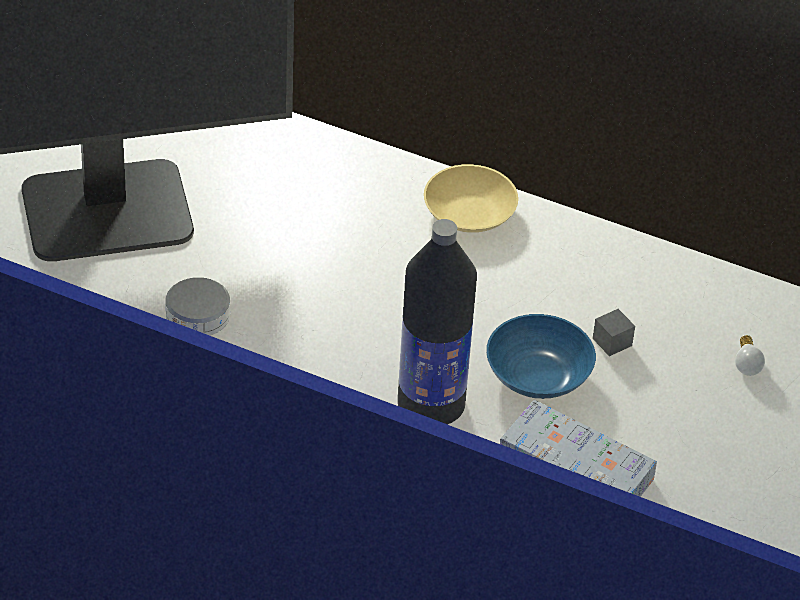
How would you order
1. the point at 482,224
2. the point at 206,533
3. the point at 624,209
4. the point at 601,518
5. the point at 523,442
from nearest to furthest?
the point at 601,518, the point at 206,533, the point at 523,442, the point at 482,224, the point at 624,209

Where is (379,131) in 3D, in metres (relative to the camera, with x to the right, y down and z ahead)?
(-0.033, -0.273, 4.076)

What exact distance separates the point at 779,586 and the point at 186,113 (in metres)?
1.192

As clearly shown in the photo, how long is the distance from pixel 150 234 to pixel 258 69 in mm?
277

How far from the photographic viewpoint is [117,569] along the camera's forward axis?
3.048 metres

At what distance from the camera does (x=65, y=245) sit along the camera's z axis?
11.156 ft

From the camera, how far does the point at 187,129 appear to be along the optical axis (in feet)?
11.113

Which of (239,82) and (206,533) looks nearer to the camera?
(206,533)

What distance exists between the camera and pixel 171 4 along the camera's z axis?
127.12 inches

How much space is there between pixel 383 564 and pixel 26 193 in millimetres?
939

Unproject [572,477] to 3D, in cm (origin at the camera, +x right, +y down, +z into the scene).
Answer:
(17.8, 18.3, 258.9)

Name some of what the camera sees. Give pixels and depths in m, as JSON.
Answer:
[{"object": "bowl", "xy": [471, 197], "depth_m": 3.511}]

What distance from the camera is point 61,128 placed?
10.934ft

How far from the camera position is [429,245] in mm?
3039

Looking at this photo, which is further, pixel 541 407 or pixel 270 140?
pixel 270 140

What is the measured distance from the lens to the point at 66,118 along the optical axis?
10.901 feet

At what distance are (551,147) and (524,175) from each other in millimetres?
86

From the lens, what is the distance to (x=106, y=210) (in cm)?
345.2
